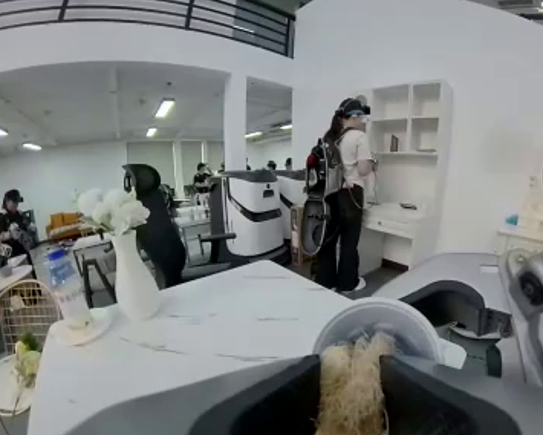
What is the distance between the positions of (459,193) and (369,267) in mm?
1180

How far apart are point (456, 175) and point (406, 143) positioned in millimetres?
592

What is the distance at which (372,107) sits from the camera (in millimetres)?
2032

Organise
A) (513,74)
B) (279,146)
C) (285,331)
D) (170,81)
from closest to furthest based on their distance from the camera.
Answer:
(285,331), (513,74), (170,81), (279,146)

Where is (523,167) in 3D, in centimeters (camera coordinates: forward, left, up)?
(110.3, -189.8, 48.0)

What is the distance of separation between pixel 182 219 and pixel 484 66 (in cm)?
366.2

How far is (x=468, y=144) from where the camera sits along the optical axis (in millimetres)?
1469

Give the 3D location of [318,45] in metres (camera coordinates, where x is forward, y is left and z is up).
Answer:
(2.787, -0.493, 2.360)

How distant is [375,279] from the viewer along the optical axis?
2066 millimetres

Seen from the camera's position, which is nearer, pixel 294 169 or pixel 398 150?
pixel 398 150

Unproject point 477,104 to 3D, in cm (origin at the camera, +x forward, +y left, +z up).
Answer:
(135.9, -163.9, 104.3)

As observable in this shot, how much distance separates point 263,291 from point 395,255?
2.100 metres

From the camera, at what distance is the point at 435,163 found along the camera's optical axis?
172.2cm

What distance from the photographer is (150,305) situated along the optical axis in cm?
53.3

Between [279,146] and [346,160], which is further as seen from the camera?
[279,146]

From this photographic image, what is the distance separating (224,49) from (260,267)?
120.14 inches

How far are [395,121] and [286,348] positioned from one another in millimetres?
2237

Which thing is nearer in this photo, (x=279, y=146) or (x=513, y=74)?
(x=513, y=74)

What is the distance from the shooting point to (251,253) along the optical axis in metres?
2.328

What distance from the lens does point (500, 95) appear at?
1.184m

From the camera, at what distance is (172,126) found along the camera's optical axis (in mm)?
5595

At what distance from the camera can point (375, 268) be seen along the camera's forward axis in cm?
229.3

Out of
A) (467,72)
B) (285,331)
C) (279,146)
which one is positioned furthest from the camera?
(279,146)
